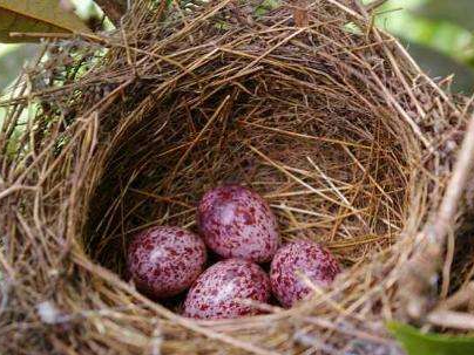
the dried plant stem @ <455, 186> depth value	0.233 m
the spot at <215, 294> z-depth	0.289 m
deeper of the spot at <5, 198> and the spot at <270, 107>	the spot at <270, 107>
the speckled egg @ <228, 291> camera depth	0.289 m
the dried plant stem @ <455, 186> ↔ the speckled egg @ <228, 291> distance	0.080 m
